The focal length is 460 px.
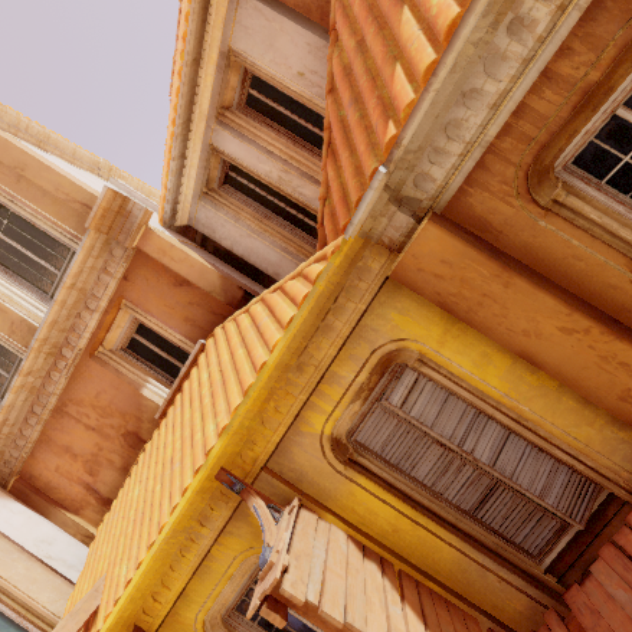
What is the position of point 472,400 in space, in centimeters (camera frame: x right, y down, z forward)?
(172, 96, 518)

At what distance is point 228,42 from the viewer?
748 centimetres

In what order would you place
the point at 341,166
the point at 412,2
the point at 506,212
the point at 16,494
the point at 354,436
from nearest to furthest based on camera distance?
the point at 412,2 → the point at 506,212 → the point at 341,166 → the point at 354,436 → the point at 16,494

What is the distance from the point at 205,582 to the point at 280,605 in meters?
2.14

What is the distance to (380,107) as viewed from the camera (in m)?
4.20

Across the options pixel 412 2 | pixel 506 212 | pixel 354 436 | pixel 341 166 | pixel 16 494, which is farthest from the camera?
pixel 16 494

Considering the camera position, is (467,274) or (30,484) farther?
(30,484)

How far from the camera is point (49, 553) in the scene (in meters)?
7.20

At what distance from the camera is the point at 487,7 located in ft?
11.3

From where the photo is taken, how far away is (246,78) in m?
8.03

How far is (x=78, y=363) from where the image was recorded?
25.2ft

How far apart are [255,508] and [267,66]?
6.45m

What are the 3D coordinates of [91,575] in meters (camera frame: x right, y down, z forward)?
(-3.41, 3.95, 6.40)

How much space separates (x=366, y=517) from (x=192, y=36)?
7.34 metres

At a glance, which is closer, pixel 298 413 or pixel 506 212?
pixel 506 212

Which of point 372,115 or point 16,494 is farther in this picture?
point 16,494

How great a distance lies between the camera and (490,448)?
17.0 ft

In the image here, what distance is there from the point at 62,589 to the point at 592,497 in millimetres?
7961

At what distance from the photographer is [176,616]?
17.7 ft

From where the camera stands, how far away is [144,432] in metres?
7.64

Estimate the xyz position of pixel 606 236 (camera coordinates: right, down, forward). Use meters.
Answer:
(2.52, -0.66, 4.34)

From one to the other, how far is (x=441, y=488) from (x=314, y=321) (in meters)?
2.52

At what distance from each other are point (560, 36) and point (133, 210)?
591cm
